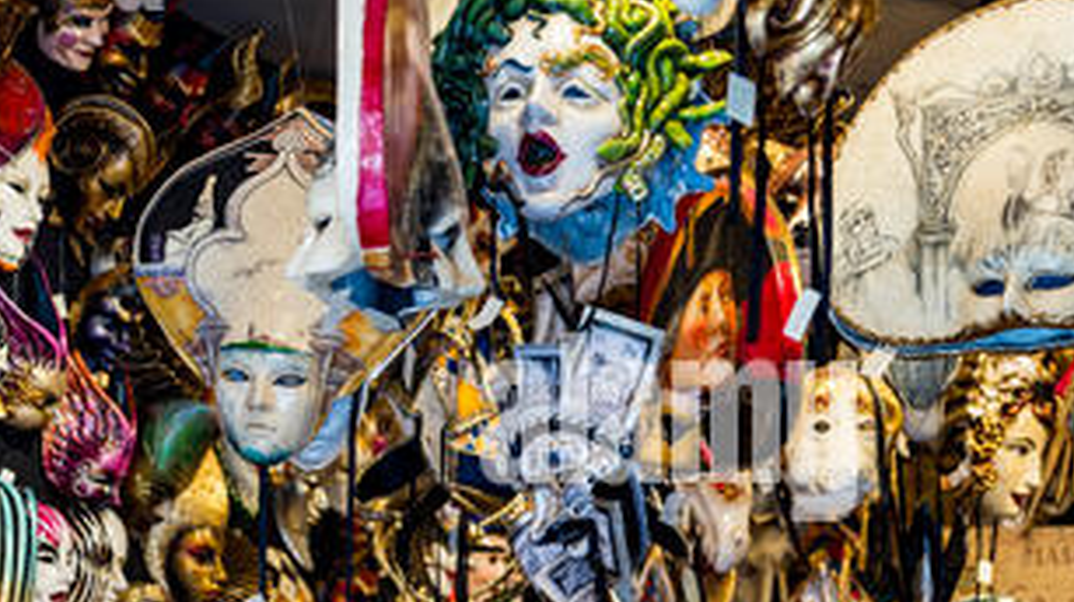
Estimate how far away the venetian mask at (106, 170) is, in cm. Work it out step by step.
Edge pixels: (101, 93), (101, 246)
Physical size ≈ 28.2 cm
Size in pixels = 246 − 93 = 153 px
Focal length ≈ 1990 px
Depth = focal length × physical size / size in pixels = 1990 × 28.2 / 153 = 366.8 cm
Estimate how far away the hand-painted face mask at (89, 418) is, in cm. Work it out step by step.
Edge pixels: (76, 353), (76, 502)
Physical size ≈ 27.3 cm
Size in pixels = 502 − 353 = 149 px
Depth = focal length × physical size / size in pixels = 1990 × 27.3 / 149 = 364.6 cm
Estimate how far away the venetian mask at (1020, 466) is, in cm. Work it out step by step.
Edge pixels: (1030, 407), (1005, 526)
Physical size ≈ 20.5 cm
Size in pixels = √((1030 − 1005)² + (526 − 407)²) = 122 px
Depth = focal length × physical size / size in pixels = 1990 × 20.5 / 122 = 334.4 cm
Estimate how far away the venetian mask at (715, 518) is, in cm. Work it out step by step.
Edge pixels: (719, 474), (719, 574)
Physical size ≈ 16.8 cm
Size in pixels = 574 − 474 = 100 px
Depth = focal length × physical size / size in pixels = 1990 × 16.8 / 100 = 334.3 cm
